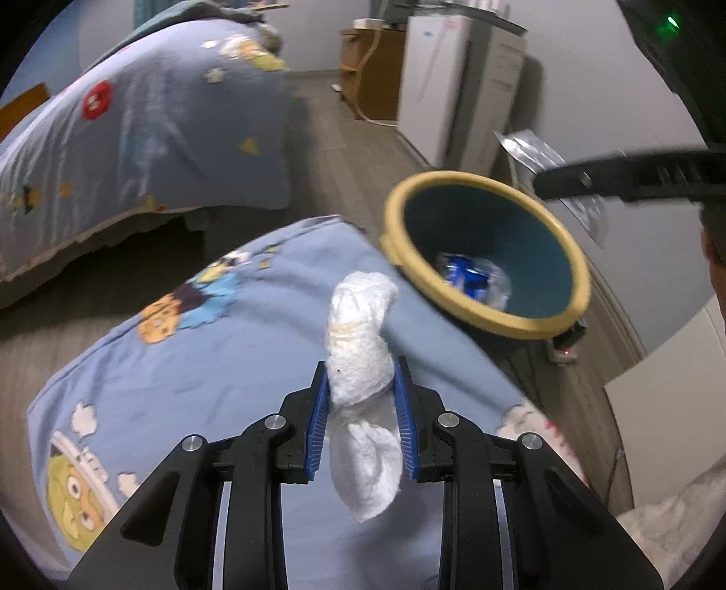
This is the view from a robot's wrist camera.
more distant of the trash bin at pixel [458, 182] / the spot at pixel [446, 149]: The spot at pixel [446, 149]
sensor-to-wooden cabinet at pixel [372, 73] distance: 98 cm
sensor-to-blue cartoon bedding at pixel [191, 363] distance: 21 cm
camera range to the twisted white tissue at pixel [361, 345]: 11 cm
